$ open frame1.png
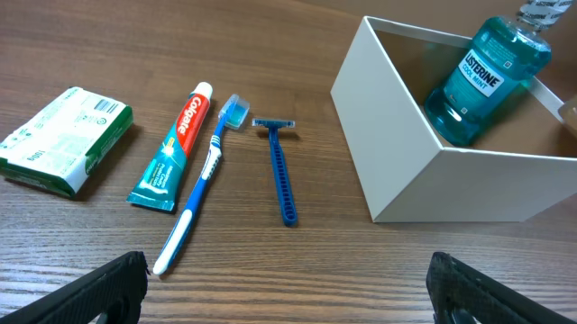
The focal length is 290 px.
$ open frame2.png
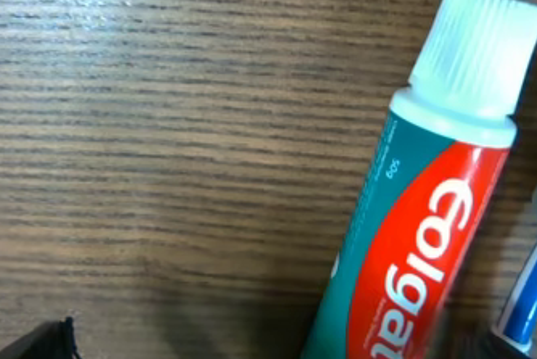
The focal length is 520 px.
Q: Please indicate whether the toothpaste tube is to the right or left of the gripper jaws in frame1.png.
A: Left
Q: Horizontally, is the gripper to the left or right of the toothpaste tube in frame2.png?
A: Left
